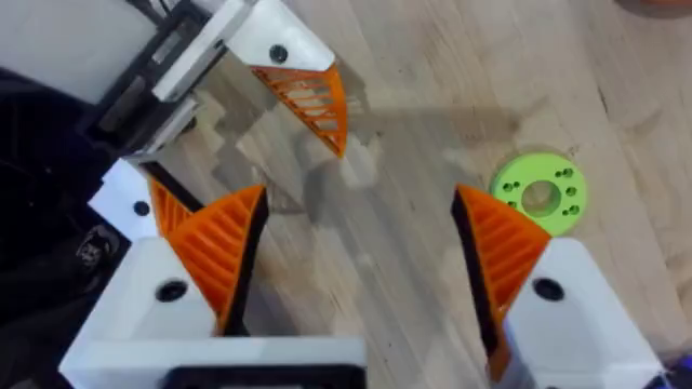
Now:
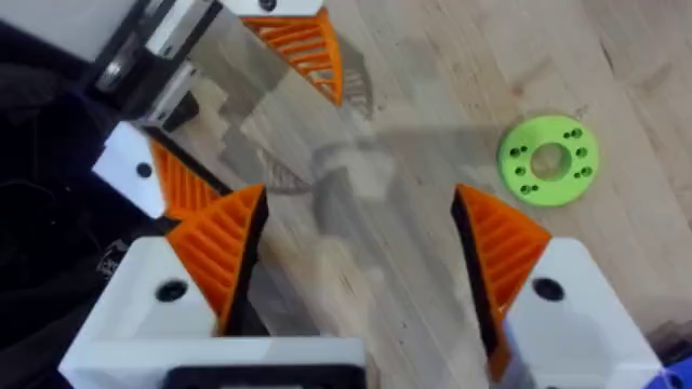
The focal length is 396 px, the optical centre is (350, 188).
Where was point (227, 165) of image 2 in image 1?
[222, 182]
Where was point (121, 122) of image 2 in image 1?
[121, 159]
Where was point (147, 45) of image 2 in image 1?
[153, 91]
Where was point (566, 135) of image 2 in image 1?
[557, 174]
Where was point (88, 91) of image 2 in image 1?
[89, 131]
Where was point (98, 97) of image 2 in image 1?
[100, 137]
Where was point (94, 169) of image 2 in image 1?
[90, 203]
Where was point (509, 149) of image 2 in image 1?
[502, 184]
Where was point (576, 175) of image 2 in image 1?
[565, 212]
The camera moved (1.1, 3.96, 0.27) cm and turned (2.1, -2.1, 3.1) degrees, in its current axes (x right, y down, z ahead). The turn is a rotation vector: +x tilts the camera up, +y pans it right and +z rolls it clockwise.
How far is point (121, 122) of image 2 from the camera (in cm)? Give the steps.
Match in image 1: (121, 159)
Lens distortion: small
With the camera's turn undone = (121, 159) rotated by (-2.1, 2.1, -3.1) degrees = (139, 186)
Shift in y = 186 - 122 = 64 px
Pixels from centre = 186 - 188 = -2 px
Depth = (focal length * move down - pixels from centre * move ahead) / shift = (396 * 3.96 - (-2) * 0.27) / 64 = (1568.16 - (-0.54)) / 64 = 1568.7 / 64 = 24.5 cm
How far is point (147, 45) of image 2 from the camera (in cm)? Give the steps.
Match in image 1: (153, 91)
Lens distortion: small
With the camera's turn undone = (153, 91) rotated by (-2.1, 2.1, -3.1) degrees = (168, 118)
Shift in y = 118 - 45 = 73 px
Pixels from centre = 118 - 188 = -70 px
Depth = (focal length * move down - pixels from centre * move ahead) / shift = (396 * 3.96 - (-70) * 0.27) / 73 = (1568.16 - (-18.9)) / 73 = 1587.06 / 73 = 21.7 cm
